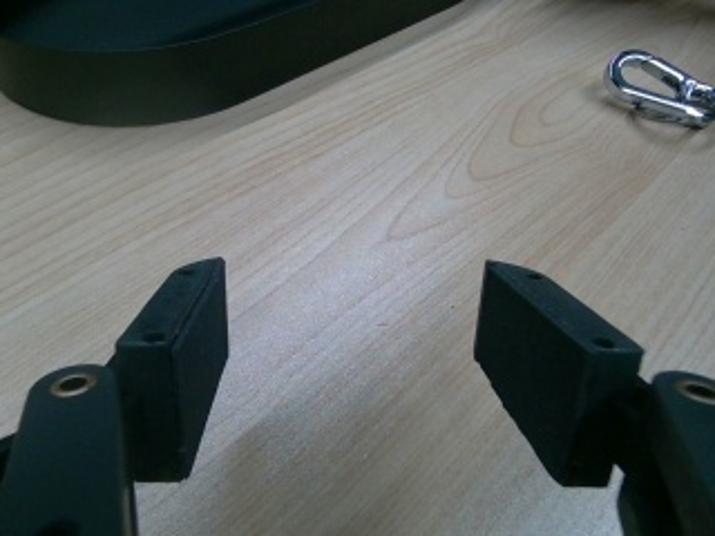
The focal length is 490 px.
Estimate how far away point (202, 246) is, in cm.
15.5
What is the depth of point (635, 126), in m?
0.202
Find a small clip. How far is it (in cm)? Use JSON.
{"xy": [691, 108], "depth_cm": 19.6}
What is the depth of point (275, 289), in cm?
14.6
